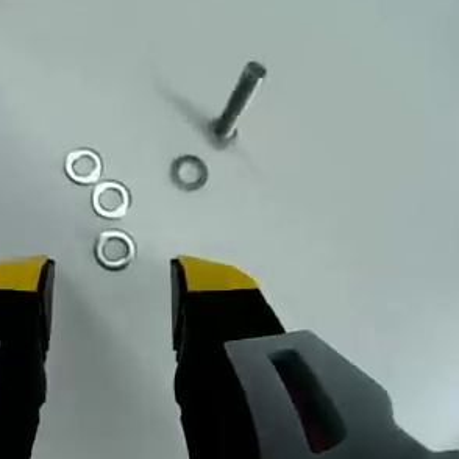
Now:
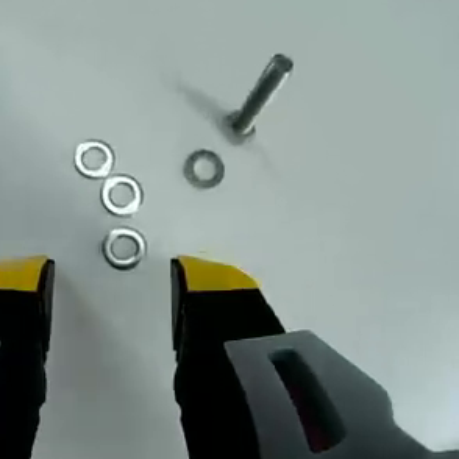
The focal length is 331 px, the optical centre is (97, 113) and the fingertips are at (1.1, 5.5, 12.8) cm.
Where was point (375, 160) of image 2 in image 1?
[359, 158]
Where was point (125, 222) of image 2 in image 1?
[115, 224]
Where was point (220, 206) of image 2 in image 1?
[206, 208]
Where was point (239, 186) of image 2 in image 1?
[223, 189]
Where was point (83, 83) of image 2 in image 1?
[72, 95]
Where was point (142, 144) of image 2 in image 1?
[130, 151]
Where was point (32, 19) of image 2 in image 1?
[22, 34]
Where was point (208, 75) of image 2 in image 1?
[193, 83]
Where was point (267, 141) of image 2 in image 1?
[251, 145]
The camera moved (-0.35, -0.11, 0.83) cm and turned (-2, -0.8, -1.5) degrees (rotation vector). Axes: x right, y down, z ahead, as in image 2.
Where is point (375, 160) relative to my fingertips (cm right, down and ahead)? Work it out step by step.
Same point in image 1: (359, 158)
Lens distortion: too large to triangulate
Depth by eye ≈ 13.9 cm
Right of the camera ≈ 16.0 cm
Down from the camera ≈ 2.7 cm
Offset = (right, down, depth) − fingertips = (16.0, 2.7, 13.9) − (1.1, 5.5, 12.8) = (14.9, -2.8, 1.1) cm
Would closing now pinch that exact spot? no
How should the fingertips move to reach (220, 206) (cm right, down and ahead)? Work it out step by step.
Same point in image 1: (206, 208)
Lens distortion: too large to triangulate
Depth by eye ≈ 14.0 cm
Right of the camera ≈ 5.6 cm
Down from the camera ≈ 4.3 cm
Offset = (right, down, depth) − fingertips = (5.6, 4.3, 14.0) − (1.1, 5.5, 12.8) = (4.5, -1.2, 1.2) cm
Would closing now pinch that exact spot? maybe
